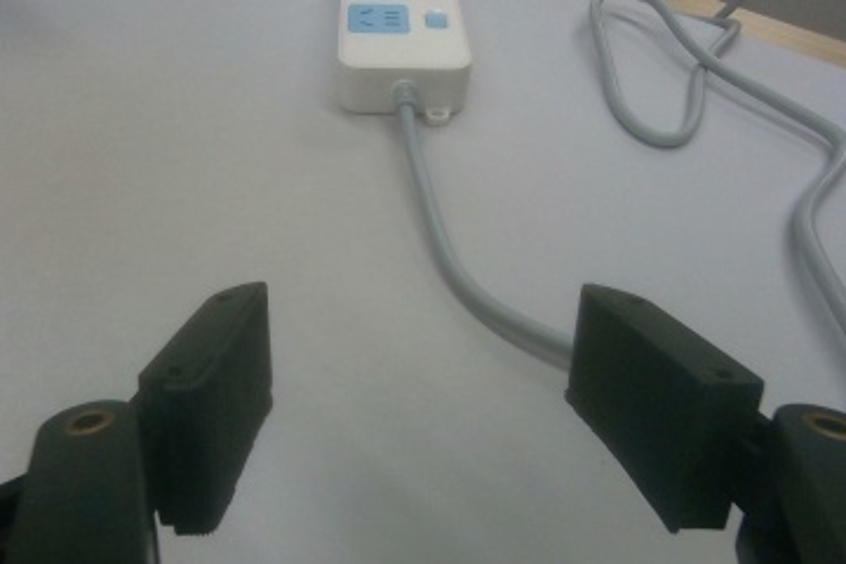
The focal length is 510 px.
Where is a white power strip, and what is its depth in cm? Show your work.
Position in the image: (403, 38)
Opposite edges: (339, 62), (471, 62)
Apparent size = 471 - 339 = 132 px
Actual size ≈ 6.8 cm
Distance from the camera = focal length × actual size / apparent size = 510 × 6.8 / 132 = 26.3 cm
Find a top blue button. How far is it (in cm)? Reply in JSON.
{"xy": [433, 24], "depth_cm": 28.6}
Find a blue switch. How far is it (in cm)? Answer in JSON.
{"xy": [363, 24], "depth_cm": 28.3}
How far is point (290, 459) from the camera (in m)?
0.168
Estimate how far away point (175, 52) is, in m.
0.315
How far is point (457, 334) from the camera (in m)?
0.199
